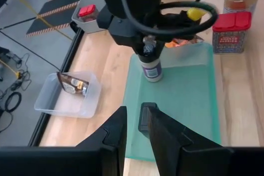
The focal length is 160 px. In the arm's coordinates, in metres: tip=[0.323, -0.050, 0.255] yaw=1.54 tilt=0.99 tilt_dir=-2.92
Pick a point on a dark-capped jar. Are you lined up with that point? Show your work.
Dark-capped jar: pixel (152, 70)
Where the gripper would land if it went straight down: (175, 167)
Gap right in the image ≈ -0.010 m
Gap up in the image ≈ 0.202 m
Image right, in the arm's axes = (cos(yaw), sin(yaw)) = (cos(1.54), sin(1.54)) = (0.031, 1.000)
Image up, in the arm's axes = (-sin(yaw), cos(yaw)) = (-1.000, 0.031)
Move = gap right × image right + gap up × image up = -0.010 × (0.031, 1.000) + 0.202 × (-1.000, 0.031) = (-0.202, -0.004) m
New position = tip + move = (0.323, -0.050) + (-0.202, -0.004) = (0.121, -0.054) m
Distance to move = √((-0.202)² + (-0.004)²) = 0.202 m
Lined up (within 0.02 m)? 0.202 ≥ 0.02, so no
